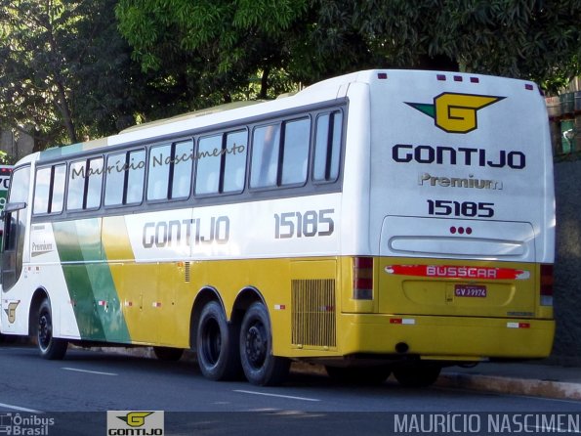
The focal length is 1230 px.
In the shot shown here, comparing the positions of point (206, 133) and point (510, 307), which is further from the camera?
point (206, 133)

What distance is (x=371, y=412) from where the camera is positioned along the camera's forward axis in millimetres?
11840

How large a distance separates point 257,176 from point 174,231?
2.23 m

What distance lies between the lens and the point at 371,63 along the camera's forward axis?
20.8 metres

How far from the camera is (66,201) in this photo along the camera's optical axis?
20.0m

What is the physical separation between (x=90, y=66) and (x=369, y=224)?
13698 mm

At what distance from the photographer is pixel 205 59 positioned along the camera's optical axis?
23.3m

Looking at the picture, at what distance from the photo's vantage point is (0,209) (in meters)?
25.1

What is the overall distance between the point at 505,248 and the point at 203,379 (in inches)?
185

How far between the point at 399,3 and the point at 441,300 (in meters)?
6.26

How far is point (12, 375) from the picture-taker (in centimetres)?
1611

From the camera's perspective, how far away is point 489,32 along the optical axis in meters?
17.2

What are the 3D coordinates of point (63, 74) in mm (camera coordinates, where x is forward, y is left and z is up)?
(26693, 4895, 3091)

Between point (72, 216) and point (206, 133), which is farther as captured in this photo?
point (72, 216)

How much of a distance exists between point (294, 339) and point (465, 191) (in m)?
2.53

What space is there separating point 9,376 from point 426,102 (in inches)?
258

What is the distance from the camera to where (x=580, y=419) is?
11.2 metres

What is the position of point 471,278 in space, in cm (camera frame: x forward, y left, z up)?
(1338, -196, -65)

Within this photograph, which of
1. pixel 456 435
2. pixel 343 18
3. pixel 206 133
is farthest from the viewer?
pixel 343 18

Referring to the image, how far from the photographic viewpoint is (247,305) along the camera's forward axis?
15284 millimetres

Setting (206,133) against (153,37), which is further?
(153,37)

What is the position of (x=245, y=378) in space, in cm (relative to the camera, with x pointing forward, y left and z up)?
(1576, 57, -205)

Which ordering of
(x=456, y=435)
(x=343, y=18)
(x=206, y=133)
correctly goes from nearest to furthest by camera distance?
(x=456, y=435)
(x=206, y=133)
(x=343, y=18)
